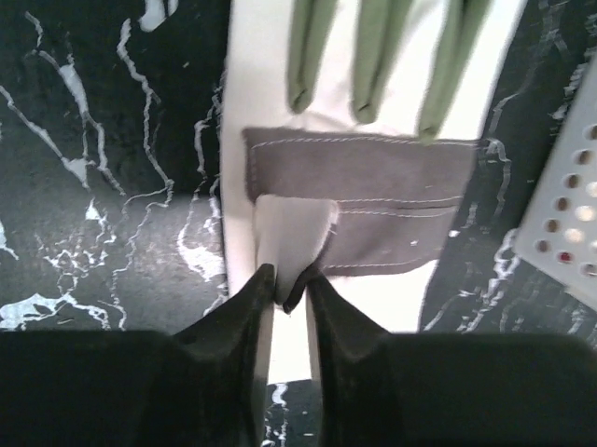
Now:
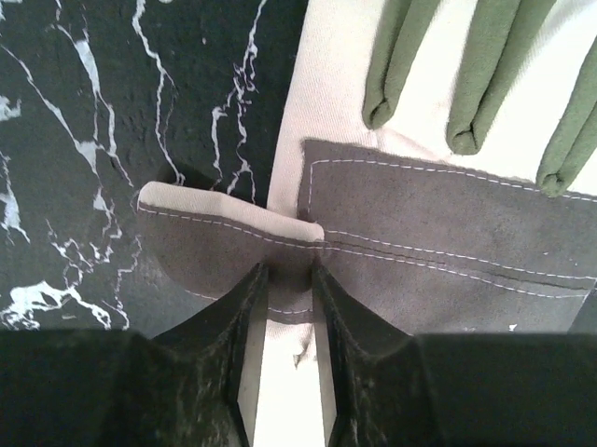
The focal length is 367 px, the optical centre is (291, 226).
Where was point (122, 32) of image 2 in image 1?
[109, 57]
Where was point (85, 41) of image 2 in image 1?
[70, 66]
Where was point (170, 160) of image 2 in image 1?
[159, 169]
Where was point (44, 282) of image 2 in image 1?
[36, 294]
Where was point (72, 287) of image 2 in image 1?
[67, 293]
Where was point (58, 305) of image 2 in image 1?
[52, 313]
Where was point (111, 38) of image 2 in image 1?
[97, 63]
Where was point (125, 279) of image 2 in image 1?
[120, 277]
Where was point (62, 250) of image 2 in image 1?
[55, 261]
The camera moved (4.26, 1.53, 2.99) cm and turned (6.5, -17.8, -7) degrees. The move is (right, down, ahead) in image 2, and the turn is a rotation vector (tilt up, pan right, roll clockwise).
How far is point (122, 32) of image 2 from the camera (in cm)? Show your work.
In image 1: (109, 57)
Lens distortion: small
Corrected for the turn = (109, 57) rotated by (-6.5, 17.8, 7) degrees = (256, 106)
Shift in x = 256 - 122 = 134 px
Pixels from centre = 256 - 291 = -35 px
Depth = (focal length * move right - pixels from centre * move ahead) / shift = (367 * 4.26 - (-35) * 2.99) / 134 = (1563.42 - (-104.65)) / 134 = 1668.07 / 134 = 12.4 cm
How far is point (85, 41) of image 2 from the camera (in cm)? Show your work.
In image 1: (70, 66)
Lens distortion: small
Corrected for the turn = (70, 66) rotated by (-6.5, 17.8, 7) degrees = (225, 113)
Shift in x = 225 - 85 = 140 px
Pixels from centre = 225 - 291 = -66 px
Depth = (focal length * move right - pixels from centre * move ahead) / shift = (367 * 4.26 - (-66) * 2.99) / 140 = (1563.42 - (-197.34)) / 140 = 1760.76 / 140 = 12.6 cm
